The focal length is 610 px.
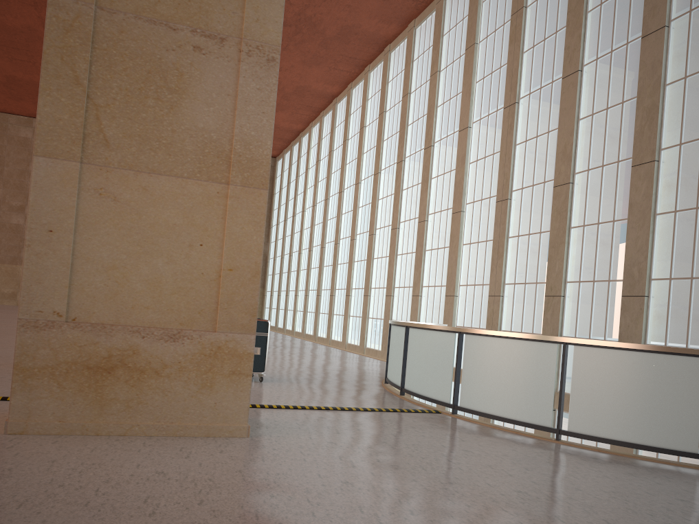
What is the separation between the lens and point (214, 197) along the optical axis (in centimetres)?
852

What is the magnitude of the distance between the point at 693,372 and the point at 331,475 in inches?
233

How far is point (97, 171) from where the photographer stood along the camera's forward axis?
26.4 ft

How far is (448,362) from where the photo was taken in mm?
12397

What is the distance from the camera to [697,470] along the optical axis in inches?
343

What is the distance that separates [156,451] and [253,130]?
14.8 ft

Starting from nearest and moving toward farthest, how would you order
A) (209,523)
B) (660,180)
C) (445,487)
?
1. (209,523)
2. (445,487)
3. (660,180)

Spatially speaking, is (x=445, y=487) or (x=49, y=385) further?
(x=49, y=385)

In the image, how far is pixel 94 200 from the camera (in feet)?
26.3

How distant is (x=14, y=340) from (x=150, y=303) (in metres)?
15.2

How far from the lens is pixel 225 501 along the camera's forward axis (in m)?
5.59

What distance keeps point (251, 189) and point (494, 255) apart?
15.3 m

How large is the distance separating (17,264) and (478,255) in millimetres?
47693

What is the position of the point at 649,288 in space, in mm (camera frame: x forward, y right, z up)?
(15579, 7697, -691)

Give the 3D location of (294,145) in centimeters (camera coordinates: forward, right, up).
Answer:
(5685, -506, 1066)

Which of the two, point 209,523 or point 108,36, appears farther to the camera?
point 108,36

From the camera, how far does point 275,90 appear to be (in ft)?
29.1

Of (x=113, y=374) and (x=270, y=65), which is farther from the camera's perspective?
(x=270, y=65)

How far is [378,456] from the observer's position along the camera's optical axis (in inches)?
313

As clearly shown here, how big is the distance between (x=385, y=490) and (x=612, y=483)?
10.4 ft

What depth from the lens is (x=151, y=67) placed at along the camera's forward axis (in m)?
8.35

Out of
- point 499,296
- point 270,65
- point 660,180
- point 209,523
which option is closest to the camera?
point 209,523

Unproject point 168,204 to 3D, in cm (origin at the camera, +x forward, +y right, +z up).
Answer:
(832, -245, 78)
